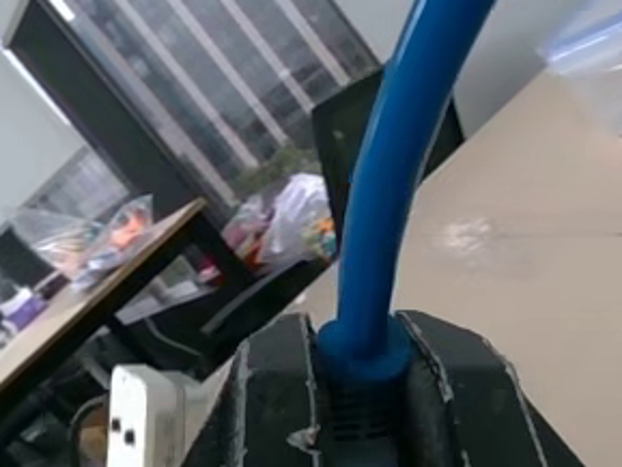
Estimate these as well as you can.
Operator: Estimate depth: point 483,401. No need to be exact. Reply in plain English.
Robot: The camera is 3 in from point 483,401.
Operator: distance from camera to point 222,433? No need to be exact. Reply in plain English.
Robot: The camera is 3 in from point 222,433.
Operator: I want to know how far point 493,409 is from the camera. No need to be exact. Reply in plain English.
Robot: About 3 in from the camera.
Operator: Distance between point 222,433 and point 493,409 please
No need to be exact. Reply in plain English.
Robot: Straight line: 1 in.
